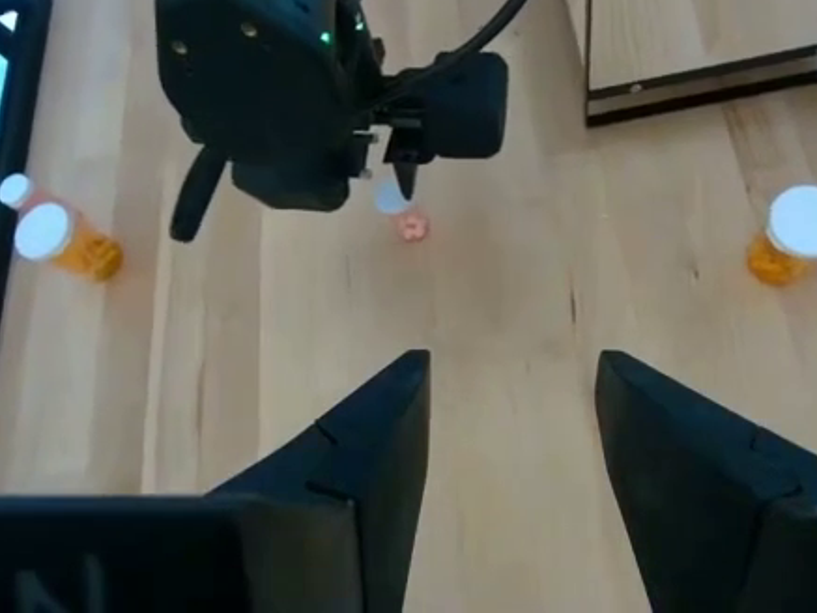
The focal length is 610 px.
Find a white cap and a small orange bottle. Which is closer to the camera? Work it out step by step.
White cap: at (808, 212), depth: about 35.8 cm
Small orange bottle: at (60, 240), depth: about 45.4 cm
Compare the depths: 35.8 < 45.4
Answer: white cap
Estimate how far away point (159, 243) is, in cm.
51.5
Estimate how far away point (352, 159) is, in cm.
28.8
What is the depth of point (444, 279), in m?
0.458
